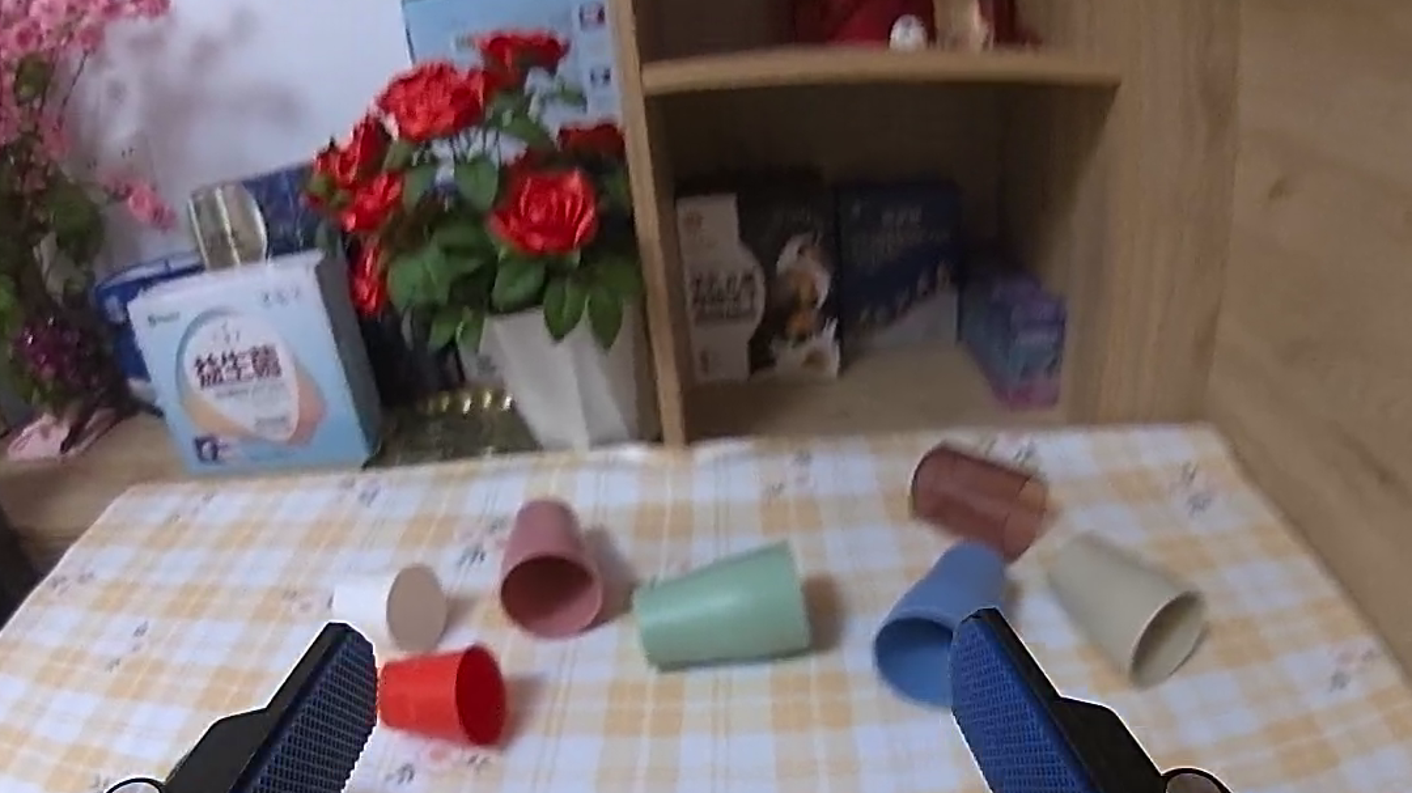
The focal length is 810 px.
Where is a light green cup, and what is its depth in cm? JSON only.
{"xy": [737, 607], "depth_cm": 49.0}
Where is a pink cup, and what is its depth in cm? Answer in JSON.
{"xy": [548, 548], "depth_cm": 53.8}
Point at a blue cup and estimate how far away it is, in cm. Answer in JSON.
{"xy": [912, 649], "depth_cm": 48.1}
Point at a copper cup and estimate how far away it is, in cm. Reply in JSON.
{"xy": [984, 501], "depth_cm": 56.0}
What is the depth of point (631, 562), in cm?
63.1
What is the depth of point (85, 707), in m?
0.508
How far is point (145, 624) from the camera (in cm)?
60.1
